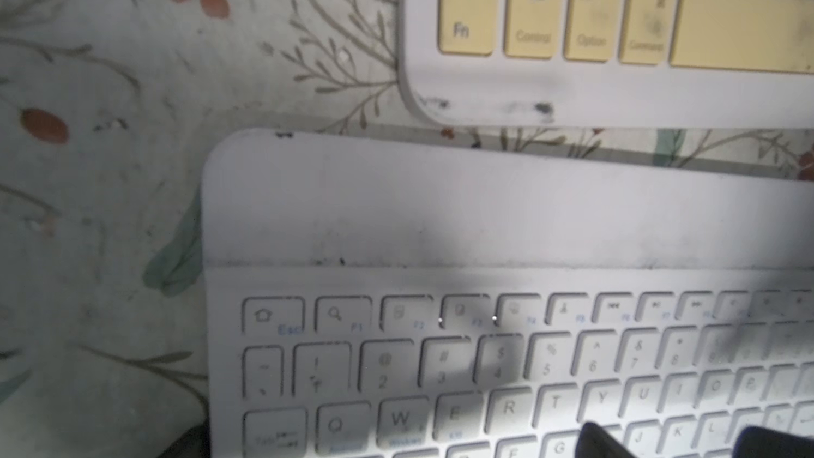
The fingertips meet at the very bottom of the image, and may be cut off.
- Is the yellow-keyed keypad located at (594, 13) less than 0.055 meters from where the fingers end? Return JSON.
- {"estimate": false}
